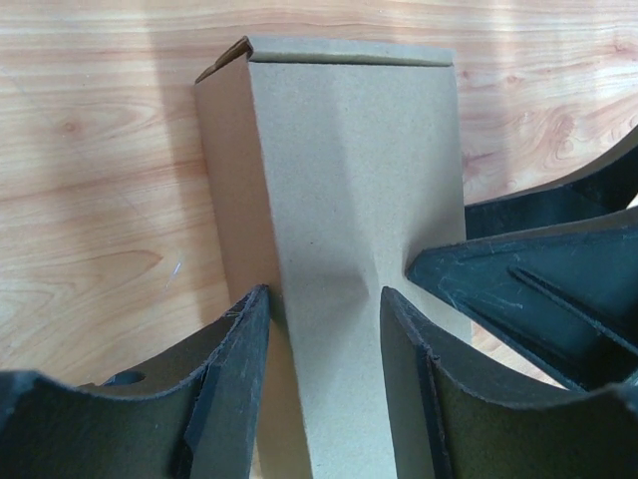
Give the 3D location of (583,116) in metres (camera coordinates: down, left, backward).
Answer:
(-0.092, -0.199, -0.317)

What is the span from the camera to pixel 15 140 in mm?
138

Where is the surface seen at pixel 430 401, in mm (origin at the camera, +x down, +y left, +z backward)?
(29, -20, -76)

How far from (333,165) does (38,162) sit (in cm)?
9.7

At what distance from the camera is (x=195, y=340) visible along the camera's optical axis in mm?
96

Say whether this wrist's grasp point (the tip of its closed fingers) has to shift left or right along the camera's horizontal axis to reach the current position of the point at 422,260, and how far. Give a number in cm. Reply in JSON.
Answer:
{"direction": "right", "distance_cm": 3.6}

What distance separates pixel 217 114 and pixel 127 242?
0.189ft

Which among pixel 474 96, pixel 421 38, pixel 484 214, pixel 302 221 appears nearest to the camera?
pixel 302 221

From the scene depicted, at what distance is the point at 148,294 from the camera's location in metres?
0.164

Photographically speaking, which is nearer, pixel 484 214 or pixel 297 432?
pixel 297 432

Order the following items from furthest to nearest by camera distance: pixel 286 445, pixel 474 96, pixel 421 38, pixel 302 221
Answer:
pixel 474 96 → pixel 421 38 → pixel 286 445 → pixel 302 221

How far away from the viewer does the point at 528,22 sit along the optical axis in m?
0.272

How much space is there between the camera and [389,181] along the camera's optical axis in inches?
6.13

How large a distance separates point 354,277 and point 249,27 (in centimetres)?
11.0

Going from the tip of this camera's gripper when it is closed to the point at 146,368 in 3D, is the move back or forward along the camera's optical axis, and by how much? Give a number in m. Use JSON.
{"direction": "back", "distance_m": 0.069}

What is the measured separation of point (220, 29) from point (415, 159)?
3.60 inches

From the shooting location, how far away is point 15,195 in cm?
14.0

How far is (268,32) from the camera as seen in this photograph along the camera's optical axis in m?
0.180

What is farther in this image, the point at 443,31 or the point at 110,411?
the point at 443,31

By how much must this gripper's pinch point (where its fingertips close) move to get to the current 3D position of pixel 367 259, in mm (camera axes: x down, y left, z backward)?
(-12, -15, -4)

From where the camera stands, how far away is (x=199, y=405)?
0.219 feet

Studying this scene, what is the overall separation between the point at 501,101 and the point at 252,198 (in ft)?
0.649

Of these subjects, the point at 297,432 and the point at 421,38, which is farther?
the point at 421,38

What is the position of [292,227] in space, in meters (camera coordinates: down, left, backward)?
(-0.004, 0.008, -0.136)

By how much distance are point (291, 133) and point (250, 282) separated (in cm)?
5.7

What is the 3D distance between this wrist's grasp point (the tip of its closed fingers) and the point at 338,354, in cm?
2.2

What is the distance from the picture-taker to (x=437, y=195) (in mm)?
170
